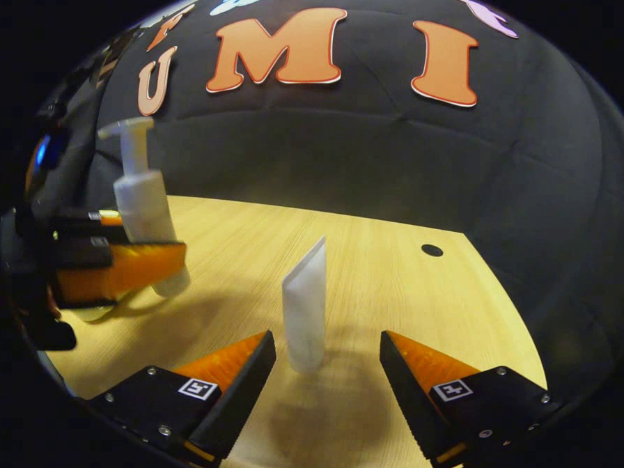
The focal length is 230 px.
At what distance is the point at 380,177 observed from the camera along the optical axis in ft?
1.63

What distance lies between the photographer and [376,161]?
1.551ft

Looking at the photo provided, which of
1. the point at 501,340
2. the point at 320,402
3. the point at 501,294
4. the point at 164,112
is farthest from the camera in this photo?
the point at 164,112

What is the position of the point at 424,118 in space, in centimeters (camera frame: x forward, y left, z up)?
(37.9, -23.7, 28.6)

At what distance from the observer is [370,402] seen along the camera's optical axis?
15.9 centimetres

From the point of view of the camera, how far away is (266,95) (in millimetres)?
422

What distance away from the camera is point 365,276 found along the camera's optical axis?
0.36m

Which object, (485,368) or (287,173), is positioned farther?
(287,173)

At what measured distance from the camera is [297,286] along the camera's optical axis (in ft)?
0.48

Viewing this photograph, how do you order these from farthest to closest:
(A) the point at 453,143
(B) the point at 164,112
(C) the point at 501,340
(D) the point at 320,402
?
(B) the point at 164,112
(A) the point at 453,143
(C) the point at 501,340
(D) the point at 320,402

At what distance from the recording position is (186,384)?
0.208 feet

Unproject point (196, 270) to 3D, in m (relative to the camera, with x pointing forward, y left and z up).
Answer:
(0.352, 0.203, -0.071)

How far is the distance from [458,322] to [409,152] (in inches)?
15.75

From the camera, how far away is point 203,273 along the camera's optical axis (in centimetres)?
34.5

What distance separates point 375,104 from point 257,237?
41.2 centimetres

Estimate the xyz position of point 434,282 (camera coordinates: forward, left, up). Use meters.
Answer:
(0.339, -0.213, -0.095)

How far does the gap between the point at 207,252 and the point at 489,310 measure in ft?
1.73

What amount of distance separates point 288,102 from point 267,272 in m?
0.41

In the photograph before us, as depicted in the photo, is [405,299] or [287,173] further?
[287,173]

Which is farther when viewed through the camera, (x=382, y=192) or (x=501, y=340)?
(x=382, y=192)

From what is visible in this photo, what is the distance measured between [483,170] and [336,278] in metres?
0.45

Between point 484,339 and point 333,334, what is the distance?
22.3cm

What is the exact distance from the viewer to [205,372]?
0.275ft
